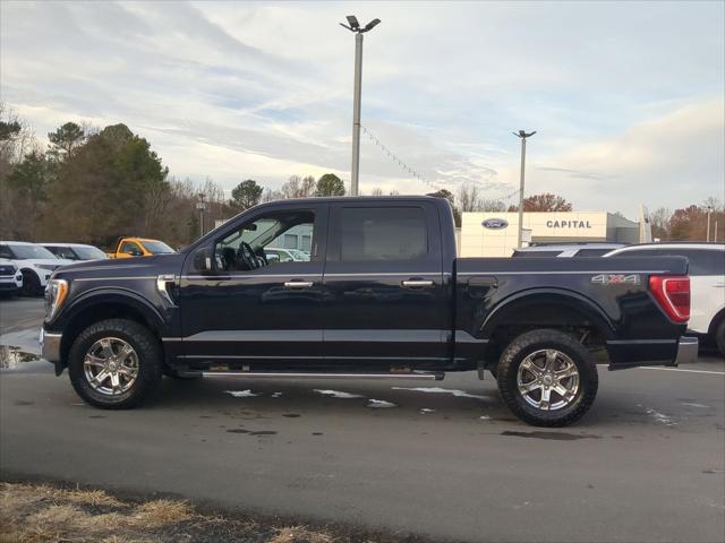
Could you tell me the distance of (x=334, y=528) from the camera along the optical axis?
3857 mm

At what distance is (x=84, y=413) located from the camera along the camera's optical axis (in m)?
6.49

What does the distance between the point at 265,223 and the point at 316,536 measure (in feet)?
12.0

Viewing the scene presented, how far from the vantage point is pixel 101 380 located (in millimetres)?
6559

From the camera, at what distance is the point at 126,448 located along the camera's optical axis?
5367mm

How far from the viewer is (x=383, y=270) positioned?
6.22 m

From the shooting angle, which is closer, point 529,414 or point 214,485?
point 214,485

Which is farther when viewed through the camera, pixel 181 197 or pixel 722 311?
pixel 181 197

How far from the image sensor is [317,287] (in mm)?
6250

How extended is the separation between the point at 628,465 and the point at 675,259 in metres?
2.11

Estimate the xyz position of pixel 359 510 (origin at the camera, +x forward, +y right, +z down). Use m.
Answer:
(4.14, -0.02, 1.53)

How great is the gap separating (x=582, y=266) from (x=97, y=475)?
178 inches

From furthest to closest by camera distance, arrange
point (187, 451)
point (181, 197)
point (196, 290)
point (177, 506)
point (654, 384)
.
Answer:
point (181, 197) → point (654, 384) → point (196, 290) → point (187, 451) → point (177, 506)

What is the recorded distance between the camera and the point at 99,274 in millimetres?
6496

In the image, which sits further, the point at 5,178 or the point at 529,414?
the point at 5,178

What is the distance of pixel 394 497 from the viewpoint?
4371 millimetres

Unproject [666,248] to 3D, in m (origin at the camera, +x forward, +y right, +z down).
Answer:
(10.79, 5.07, -0.39)

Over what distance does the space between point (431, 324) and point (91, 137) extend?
5089cm

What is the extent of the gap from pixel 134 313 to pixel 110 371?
62cm

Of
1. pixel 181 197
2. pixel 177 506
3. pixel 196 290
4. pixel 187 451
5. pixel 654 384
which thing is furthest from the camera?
pixel 181 197

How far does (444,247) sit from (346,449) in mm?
2144

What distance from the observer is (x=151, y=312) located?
6.41 meters

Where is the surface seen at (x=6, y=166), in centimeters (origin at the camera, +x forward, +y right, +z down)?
(5828, -3207, -943)
